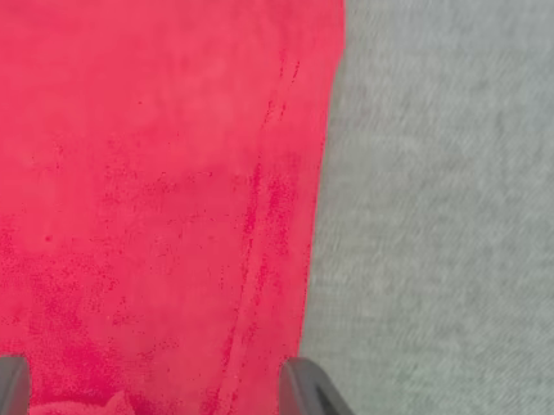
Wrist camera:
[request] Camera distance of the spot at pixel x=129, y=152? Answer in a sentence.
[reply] Its depth is about 7.3 inches.
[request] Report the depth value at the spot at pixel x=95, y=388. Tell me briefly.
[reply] Maybe 6.1 inches.
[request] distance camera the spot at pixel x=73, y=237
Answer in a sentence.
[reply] Its depth is about 6.8 inches.
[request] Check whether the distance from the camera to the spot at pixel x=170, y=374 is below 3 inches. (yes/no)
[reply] No
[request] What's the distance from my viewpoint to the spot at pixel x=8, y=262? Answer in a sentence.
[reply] It's about 6.7 inches away.
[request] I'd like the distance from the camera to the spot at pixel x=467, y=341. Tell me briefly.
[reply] Around 6.5 inches.
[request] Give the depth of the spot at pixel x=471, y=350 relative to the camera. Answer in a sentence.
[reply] Its depth is about 6.5 inches.
